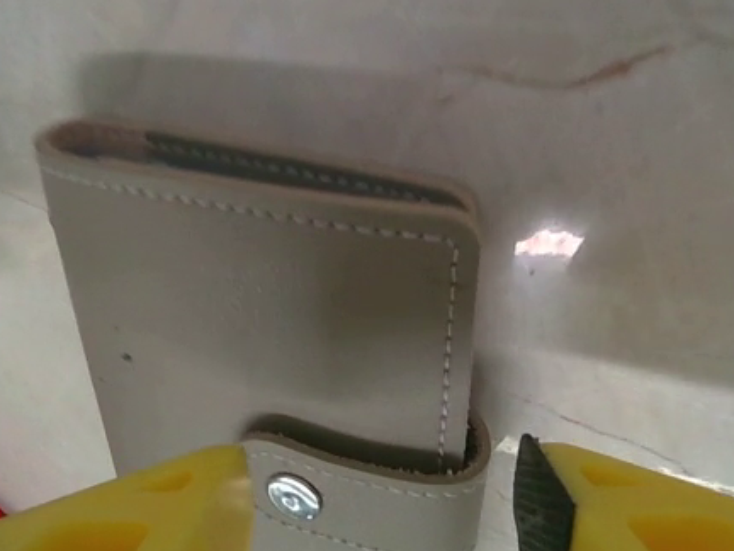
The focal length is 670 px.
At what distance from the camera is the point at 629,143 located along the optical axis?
8.7 cm

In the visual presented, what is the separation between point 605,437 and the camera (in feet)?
0.374

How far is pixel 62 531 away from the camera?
0.071 meters

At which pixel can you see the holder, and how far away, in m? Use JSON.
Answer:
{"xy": [281, 310], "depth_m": 0.099}

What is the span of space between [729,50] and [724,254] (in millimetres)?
28

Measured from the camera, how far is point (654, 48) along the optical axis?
3.15 inches

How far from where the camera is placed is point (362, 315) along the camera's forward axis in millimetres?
95

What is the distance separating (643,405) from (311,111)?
7.1 cm

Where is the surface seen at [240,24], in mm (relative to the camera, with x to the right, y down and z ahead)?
(-19, -38, 99)

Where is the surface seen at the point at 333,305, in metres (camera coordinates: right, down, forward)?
(-0.005, 0.004, 0.095)

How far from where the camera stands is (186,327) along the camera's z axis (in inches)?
4.22

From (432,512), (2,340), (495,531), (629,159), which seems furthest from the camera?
(2,340)

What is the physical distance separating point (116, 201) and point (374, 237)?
1.57 inches

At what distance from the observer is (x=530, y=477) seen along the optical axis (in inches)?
3.35

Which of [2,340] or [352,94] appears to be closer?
[352,94]

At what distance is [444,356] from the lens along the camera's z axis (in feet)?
0.313

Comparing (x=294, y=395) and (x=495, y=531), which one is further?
(x=495, y=531)

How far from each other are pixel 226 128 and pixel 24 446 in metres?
0.131
